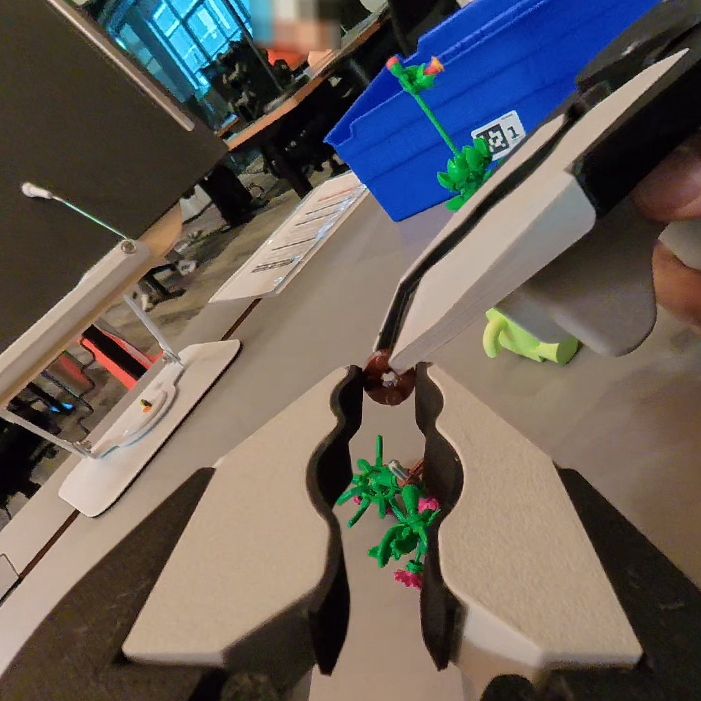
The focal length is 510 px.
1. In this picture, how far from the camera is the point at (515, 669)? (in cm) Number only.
5.8
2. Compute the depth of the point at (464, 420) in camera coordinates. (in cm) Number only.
10.5
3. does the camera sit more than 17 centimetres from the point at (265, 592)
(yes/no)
No.
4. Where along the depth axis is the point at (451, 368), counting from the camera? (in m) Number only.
0.305
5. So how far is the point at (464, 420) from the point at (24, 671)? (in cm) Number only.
8.2
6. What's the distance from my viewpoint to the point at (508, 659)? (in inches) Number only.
2.3
